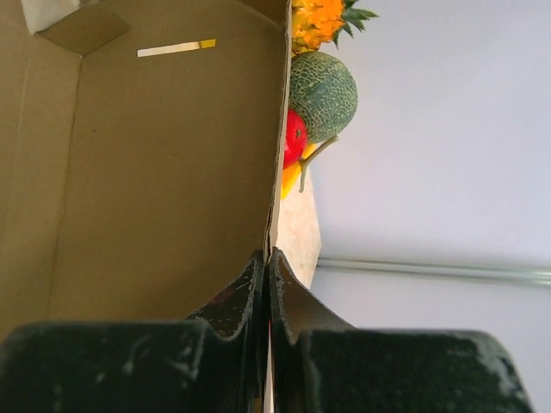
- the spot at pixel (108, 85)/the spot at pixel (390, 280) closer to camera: spot at pixel (108, 85)
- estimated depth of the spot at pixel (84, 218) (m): 0.202
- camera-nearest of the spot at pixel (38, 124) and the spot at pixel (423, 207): spot at pixel (38, 124)
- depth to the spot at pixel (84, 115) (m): 0.207
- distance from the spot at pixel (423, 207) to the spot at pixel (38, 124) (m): 0.686
